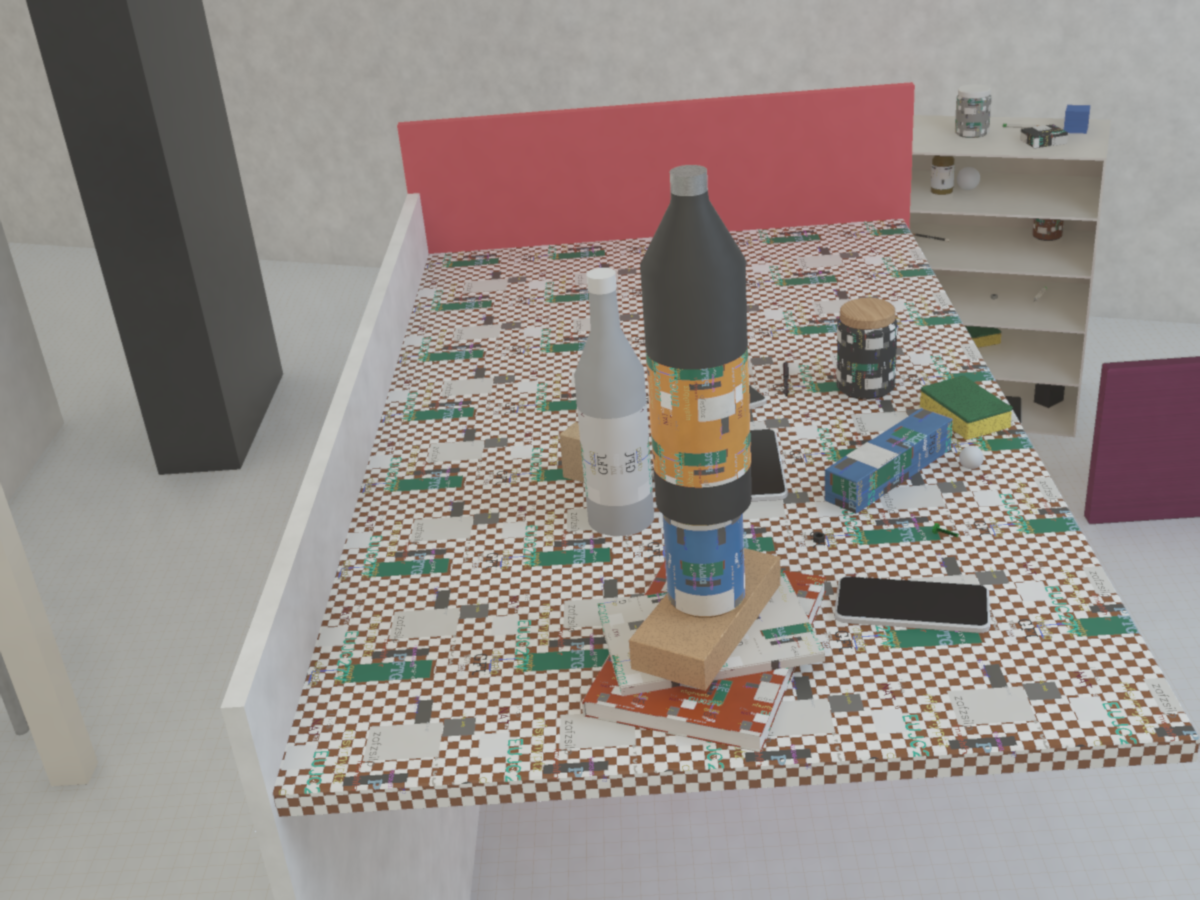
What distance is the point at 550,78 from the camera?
4268 millimetres

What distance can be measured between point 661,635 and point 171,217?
95.83 inches

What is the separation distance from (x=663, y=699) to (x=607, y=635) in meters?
0.10

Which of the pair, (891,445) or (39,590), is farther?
(39,590)

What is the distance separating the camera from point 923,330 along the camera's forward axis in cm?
190.5

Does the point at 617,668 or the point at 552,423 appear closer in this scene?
the point at 617,668

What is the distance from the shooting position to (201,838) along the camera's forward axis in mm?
2459

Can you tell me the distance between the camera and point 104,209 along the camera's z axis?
3273 mm

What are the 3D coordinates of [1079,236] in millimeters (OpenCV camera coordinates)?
(1230, -548, 3453)

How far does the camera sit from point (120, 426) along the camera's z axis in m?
3.92

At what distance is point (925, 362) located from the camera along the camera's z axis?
1.82 m

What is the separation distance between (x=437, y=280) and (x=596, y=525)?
82.4 cm

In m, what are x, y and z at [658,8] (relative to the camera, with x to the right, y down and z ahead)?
(0.175, -1.324, 4.039)

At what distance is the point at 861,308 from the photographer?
1.71 m

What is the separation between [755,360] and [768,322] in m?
0.12

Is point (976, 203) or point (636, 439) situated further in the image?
point (976, 203)

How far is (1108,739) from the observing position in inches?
46.16
